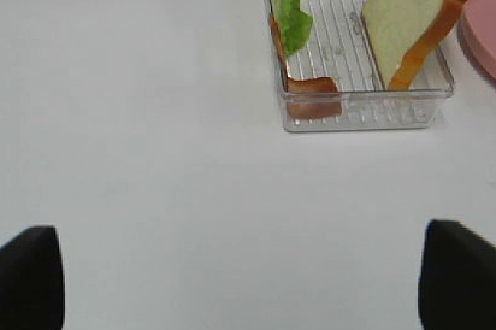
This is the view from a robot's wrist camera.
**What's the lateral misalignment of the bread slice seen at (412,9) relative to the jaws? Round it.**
0.14 metres to the right.

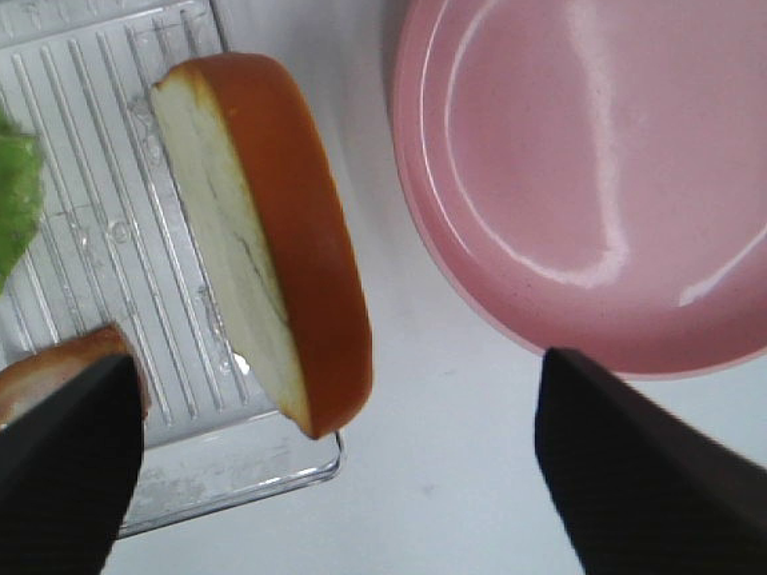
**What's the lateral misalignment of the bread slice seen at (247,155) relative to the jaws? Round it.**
0.02 metres to the left.

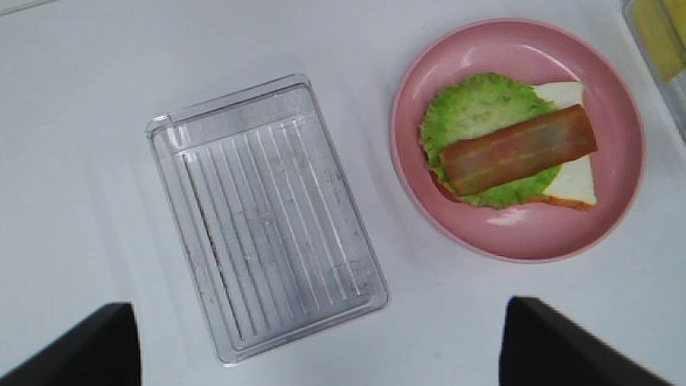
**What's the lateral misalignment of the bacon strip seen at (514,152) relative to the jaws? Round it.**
0.16 metres to the right.

